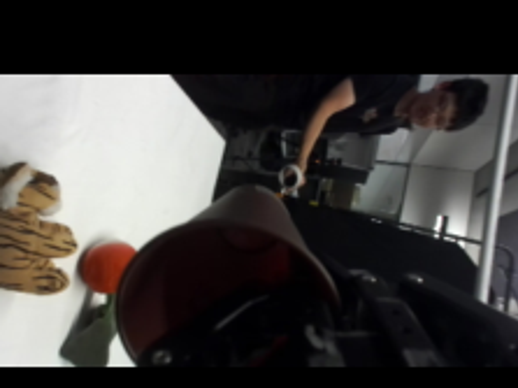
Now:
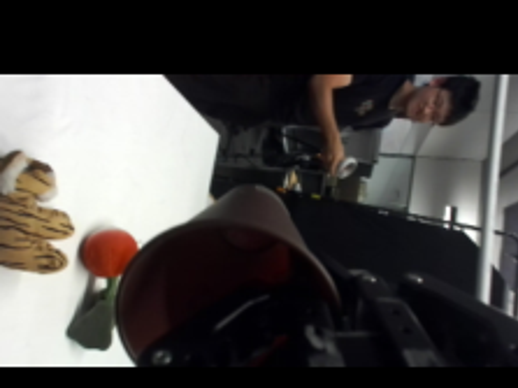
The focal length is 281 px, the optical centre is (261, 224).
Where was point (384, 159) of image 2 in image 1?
[380, 166]
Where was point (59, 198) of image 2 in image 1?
[62, 212]
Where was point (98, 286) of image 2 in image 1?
[96, 302]
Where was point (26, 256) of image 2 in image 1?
[24, 277]
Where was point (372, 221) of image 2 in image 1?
[370, 232]
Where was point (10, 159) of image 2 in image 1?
[14, 171]
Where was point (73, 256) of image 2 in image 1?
[72, 272]
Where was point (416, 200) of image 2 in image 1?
[408, 209]
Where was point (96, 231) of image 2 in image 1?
[97, 244]
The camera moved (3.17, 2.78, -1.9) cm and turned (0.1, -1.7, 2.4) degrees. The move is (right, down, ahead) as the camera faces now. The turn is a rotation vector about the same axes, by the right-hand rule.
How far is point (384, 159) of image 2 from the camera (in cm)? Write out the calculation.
Match in image 1: (380, 166)
Lens distortion: small
Without the rotation = (380, 166) rotated by (-0.1, 1.7, -2.4) degrees = (387, 161)
Parallax in x = 387 - 384 = 3 px, too small to triangulate
Depth ≈ 395.4 cm
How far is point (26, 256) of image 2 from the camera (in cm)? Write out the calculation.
Match in image 1: (24, 277)
Lens distortion: small
Without the rotation = (24, 277) rotated by (-0.1, 1.7, -2.4) degrees = (40, 286)
Parallax in y = 286 - 256 = 30 px
Pixels from centre = 286 - 224 = 62 px
Depth = (focal length * move down - pixels from centre * move ahead) / parallax = (281 * 2.78 - 62 * (-1.9)) / 30 = (781.18 - (-117.8)) / 30 = 898.98 / 30 = 30.0 cm
